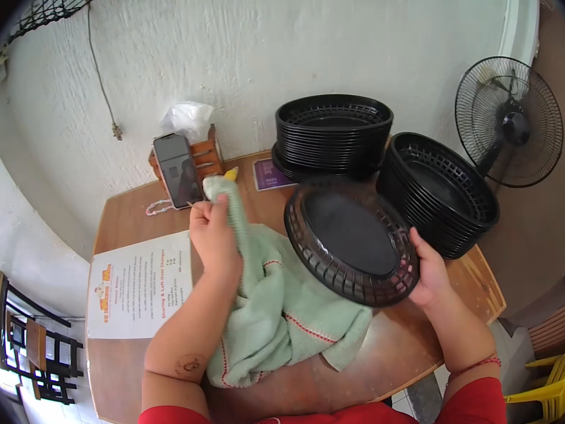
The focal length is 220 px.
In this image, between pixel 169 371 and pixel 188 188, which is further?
pixel 188 188

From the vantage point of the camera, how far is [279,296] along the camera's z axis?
27.4cm

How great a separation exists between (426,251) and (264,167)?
39.2 centimetres

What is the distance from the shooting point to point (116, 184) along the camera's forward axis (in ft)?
1.629

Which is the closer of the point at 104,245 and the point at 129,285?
the point at 129,285

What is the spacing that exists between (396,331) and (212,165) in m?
0.476

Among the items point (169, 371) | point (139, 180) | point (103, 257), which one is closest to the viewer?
point (169, 371)

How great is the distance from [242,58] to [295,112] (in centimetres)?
16.6

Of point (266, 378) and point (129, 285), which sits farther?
point (129, 285)

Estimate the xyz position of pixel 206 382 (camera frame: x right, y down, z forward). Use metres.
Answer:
(-0.116, 0.248, 0.236)

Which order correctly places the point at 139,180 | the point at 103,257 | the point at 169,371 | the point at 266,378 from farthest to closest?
the point at 139,180, the point at 103,257, the point at 266,378, the point at 169,371

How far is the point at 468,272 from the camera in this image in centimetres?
31.5

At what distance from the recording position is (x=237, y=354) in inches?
9.71

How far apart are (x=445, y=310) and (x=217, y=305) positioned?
0.994 ft

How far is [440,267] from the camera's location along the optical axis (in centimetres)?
22.5

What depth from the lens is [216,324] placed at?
244mm

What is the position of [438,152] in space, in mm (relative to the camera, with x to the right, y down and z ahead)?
(292, -115, 330)

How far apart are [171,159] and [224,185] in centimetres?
18.9

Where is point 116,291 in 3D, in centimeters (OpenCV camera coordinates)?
(-34.7, 15.9, 33.9)

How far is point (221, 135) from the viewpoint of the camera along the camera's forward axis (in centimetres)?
49.9

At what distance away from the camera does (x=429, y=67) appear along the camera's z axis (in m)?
0.426

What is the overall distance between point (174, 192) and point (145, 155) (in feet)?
0.505

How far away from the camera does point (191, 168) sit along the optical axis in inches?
16.34
